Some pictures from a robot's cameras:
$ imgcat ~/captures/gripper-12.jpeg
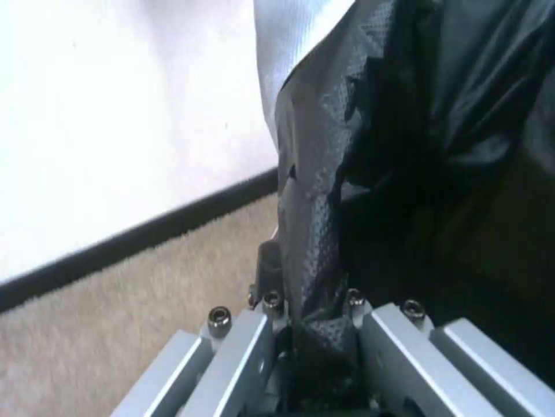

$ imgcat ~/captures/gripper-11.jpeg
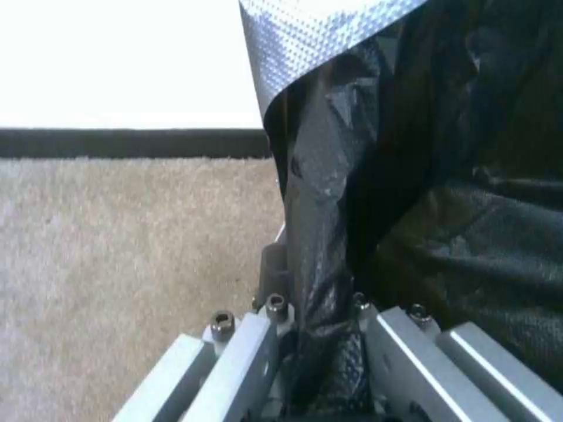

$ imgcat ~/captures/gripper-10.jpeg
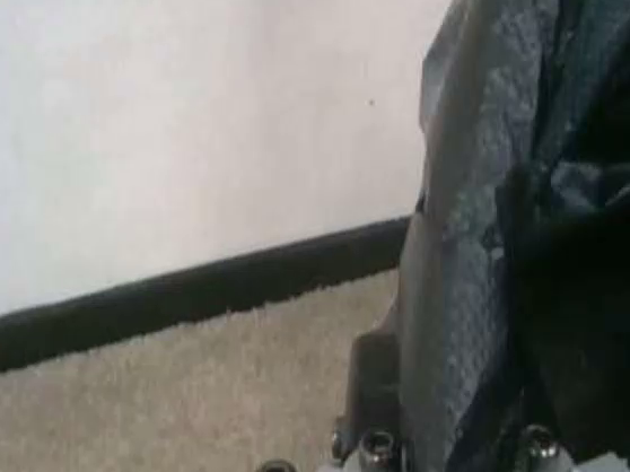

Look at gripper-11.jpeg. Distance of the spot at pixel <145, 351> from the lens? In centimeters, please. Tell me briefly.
Roughly 41.1 centimetres from the viewpoint.

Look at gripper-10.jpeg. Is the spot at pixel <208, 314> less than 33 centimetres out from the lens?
No.

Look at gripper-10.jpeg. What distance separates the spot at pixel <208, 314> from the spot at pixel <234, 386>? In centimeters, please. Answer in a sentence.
That's roughly 7.7 centimetres.

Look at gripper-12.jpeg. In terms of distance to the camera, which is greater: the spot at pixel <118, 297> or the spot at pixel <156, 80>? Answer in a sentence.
The spot at pixel <118, 297> is the more distant one.

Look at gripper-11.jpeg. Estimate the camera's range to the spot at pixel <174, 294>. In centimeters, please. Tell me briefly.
45.2 centimetres, roughly.

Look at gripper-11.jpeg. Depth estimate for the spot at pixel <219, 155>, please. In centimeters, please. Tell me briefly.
57.2 centimetres from the camera.

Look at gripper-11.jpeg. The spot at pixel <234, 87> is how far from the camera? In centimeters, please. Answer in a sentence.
Its depth is about 48.0 centimetres.

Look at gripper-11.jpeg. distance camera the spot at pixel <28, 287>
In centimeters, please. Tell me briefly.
Roughly 43.1 centimetres.

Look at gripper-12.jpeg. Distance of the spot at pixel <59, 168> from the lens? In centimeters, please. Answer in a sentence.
Its depth is about 45.4 centimetres.

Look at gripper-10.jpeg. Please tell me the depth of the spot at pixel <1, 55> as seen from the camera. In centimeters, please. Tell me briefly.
Roughly 43.1 centimetres from the viewpoint.

